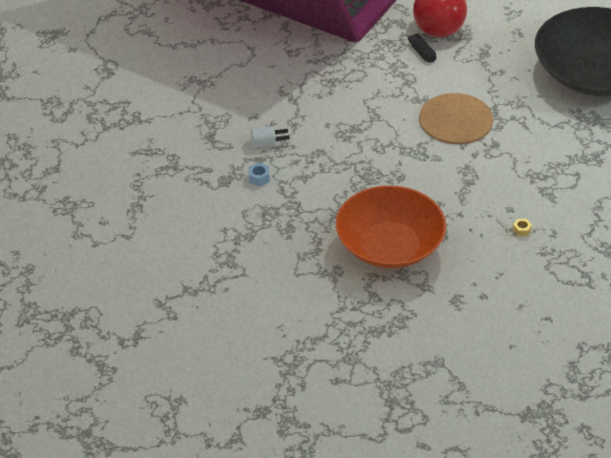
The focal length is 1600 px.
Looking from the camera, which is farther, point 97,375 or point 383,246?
point 383,246

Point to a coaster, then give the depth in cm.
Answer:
[455, 118], 207.1 cm

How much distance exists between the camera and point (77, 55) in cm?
217.3

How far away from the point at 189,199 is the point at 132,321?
205 mm

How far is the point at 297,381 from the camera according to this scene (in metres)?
1.775

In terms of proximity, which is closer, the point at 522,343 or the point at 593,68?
the point at 522,343

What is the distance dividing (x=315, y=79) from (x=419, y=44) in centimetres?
15.2

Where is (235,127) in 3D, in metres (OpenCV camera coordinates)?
(-0.091, -0.131, 2.069)

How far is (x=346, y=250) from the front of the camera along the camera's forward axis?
191.4cm

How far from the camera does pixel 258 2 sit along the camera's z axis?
2.228 m

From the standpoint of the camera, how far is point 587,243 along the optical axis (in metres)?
1.919

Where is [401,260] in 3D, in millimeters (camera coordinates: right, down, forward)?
(114, 38, 1896)

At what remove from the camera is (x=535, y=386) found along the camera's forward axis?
5.796 ft

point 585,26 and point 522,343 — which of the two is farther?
point 585,26

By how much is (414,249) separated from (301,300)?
15.5 centimetres

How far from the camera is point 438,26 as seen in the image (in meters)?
2.155

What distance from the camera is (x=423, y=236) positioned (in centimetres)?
191.9

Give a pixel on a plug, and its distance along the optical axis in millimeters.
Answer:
[266, 136], 2027 millimeters

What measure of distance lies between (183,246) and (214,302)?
0.099m
